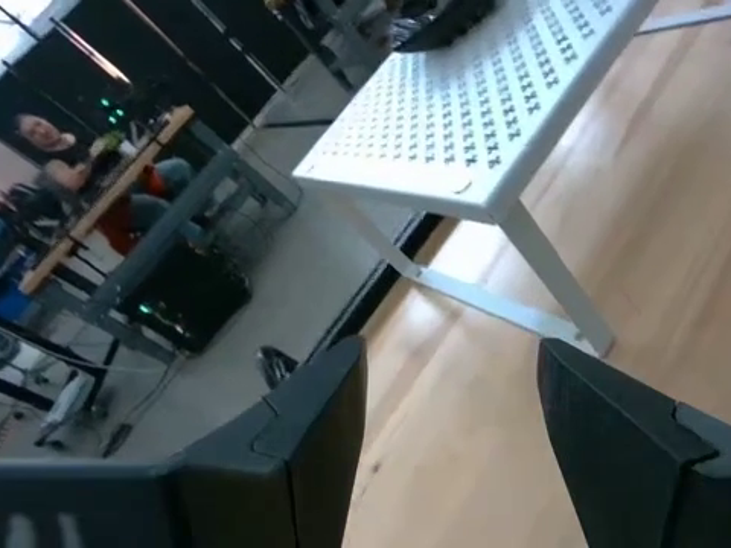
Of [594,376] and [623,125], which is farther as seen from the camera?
[623,125]

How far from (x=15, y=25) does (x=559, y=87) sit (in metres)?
3.99

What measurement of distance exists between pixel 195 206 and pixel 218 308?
597 mm

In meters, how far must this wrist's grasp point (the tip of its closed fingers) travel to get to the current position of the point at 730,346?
0.20

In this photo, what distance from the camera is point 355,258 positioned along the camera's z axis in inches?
92.29

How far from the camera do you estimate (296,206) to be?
3.26m

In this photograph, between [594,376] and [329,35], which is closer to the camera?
[594,376]

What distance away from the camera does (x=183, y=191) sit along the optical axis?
2906 millimetres

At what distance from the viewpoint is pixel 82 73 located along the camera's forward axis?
3770mm

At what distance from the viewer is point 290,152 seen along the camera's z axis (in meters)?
3.88

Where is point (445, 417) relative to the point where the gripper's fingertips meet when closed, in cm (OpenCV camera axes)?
(3.2, 7.5, 21.5)

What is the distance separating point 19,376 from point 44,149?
1571mm

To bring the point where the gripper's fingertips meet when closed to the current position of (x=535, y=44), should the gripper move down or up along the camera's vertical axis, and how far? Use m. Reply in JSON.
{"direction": "up", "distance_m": 0.140}

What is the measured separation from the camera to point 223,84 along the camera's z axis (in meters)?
4.74

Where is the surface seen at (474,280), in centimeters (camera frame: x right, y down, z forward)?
(8.6, 0.5, 38.3)

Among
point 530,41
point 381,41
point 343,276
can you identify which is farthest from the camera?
point 381,41

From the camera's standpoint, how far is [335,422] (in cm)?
7.7

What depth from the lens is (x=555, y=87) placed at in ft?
0.71

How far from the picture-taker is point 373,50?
3463 mm

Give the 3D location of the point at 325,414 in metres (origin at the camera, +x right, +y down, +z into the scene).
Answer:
(-0.006, 0.020, 0.071)

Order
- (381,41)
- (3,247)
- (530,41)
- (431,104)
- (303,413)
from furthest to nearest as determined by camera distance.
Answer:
1. (381,41)
2. (3,247)
3. (431,104)
4. (530,41)
5. (303,413)

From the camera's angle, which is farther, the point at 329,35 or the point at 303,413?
the point at 329,35

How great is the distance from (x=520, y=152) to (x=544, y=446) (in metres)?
0.16

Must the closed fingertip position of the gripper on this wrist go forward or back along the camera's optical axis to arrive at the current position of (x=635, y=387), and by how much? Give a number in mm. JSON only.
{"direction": "back", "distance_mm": 31}

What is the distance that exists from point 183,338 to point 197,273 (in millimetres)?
384

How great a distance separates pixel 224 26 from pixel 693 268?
200.32 inches

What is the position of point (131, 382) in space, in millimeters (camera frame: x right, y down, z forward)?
(-1476, 694, 3277)
